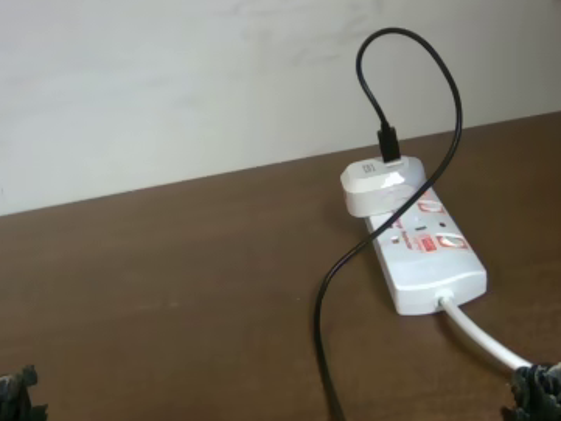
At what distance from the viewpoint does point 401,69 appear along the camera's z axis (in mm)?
577

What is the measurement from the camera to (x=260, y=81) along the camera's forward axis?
57.9cm

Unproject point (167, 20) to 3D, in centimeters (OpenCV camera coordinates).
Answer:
(-12.2, -20.5, 54.7)

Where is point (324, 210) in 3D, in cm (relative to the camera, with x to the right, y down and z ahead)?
(4.3, 0.0, 49.8)

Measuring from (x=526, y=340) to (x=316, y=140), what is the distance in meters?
0.363

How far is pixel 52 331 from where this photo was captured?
0.410 meters

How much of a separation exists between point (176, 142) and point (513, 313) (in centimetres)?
42.2

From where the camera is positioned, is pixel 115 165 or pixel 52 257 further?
pixel 115 165

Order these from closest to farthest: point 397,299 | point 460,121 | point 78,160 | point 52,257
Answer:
point 397,299
point 52,257
point 460,121
point 78,160

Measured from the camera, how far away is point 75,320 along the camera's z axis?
0.417m

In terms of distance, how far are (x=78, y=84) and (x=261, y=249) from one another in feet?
0.990

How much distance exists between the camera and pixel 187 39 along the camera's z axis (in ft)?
1.827

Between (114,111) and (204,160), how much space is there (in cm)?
11.9

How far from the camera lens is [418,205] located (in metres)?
0.425

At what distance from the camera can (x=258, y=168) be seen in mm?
623

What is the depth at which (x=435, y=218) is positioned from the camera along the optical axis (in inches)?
15.85

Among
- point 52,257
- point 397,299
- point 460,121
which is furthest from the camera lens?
point 460,121

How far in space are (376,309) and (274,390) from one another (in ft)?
0.314

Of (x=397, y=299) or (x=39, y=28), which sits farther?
(x=39, y=28)

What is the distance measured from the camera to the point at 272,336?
14.02 inches

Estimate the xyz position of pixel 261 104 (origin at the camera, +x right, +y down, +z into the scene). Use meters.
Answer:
(-0.022, -0.123, 0.592)

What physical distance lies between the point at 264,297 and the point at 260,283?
2.0 cm

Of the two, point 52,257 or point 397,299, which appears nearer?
point 397,299
